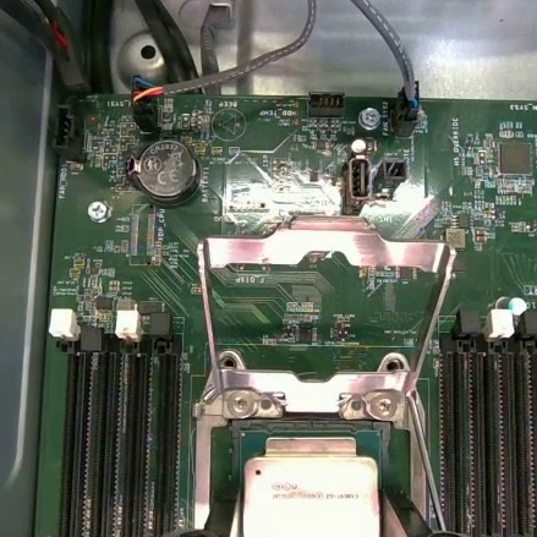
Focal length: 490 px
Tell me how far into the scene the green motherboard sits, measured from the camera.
171 mm
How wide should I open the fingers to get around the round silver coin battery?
22 mm
